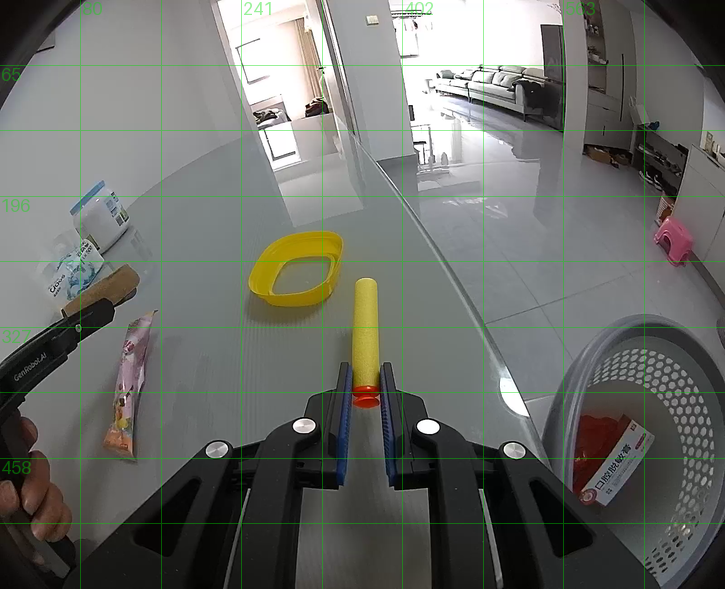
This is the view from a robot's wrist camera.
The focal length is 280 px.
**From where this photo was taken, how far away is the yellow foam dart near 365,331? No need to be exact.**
0.13 m.

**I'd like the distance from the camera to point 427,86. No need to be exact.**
4.61 m.

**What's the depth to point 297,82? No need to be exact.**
3.92 m.

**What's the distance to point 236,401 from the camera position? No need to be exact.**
0.16 m.

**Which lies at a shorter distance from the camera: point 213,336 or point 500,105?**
Point 213,336.

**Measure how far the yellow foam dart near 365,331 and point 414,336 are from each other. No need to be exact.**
0.05 m.

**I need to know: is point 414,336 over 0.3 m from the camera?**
No.

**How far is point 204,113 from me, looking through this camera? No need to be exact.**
1.38 m.

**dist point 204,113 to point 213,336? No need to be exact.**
2.12 m.

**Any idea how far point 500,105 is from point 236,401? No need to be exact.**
5.01 m.

